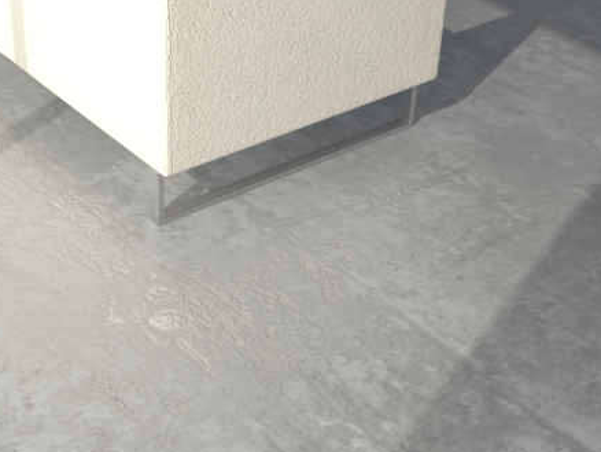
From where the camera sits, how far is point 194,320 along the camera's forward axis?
237cm

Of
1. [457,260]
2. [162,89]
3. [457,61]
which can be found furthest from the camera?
[457,61]

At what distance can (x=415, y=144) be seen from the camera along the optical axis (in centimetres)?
299

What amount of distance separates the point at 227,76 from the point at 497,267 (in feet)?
2.28

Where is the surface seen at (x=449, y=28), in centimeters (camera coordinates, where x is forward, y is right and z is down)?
(356, 44, -58)

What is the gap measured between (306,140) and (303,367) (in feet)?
2.77

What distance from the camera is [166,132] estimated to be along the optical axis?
96.4 inches

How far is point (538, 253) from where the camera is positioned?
263 centimetres

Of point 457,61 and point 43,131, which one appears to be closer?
point 43,131

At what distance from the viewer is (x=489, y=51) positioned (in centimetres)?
345

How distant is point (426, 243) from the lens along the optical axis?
263cm

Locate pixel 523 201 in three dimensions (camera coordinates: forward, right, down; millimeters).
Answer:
(2799, 514, -57)

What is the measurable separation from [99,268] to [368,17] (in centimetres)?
81

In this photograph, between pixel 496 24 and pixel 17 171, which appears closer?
pixel 17 171

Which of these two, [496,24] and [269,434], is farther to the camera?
[496,24]

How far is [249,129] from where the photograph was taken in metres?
2.60

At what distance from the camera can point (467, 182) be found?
9.36ft

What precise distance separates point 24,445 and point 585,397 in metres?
1.01

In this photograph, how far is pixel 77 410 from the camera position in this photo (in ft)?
7.05

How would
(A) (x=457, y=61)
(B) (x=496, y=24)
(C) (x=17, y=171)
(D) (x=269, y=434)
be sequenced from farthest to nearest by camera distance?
1. (B) (x=496, y=24)
2. (A) (x=457, y=61)
3. (C) (x=17, y=171)
4. (D) (x=269, y=434)

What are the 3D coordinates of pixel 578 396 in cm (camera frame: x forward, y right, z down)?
(225, 51, 31)

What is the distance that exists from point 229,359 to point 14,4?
3.42ft

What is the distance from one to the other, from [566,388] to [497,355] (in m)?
0.15
